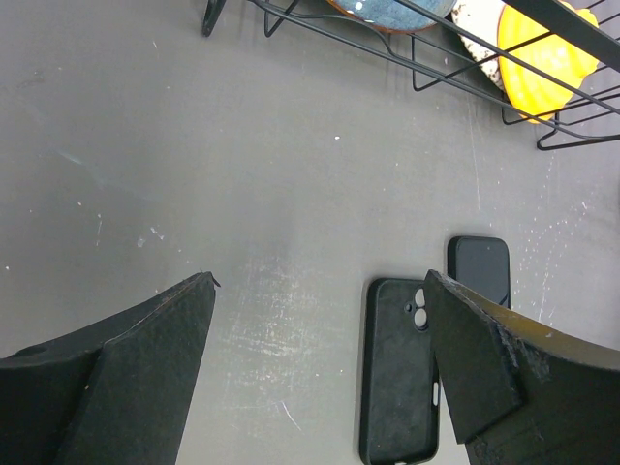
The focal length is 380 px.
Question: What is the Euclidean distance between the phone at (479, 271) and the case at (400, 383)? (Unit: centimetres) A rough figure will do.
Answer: 13 centimetres

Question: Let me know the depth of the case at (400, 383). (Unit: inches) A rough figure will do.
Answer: 12 inches

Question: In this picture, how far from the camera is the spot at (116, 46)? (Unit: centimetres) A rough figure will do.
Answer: 23 centimetres

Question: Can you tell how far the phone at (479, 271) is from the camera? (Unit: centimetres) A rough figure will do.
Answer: 36 centimetres

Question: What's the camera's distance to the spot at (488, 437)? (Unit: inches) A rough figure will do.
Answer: 4 inches

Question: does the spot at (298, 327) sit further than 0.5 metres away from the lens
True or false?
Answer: false

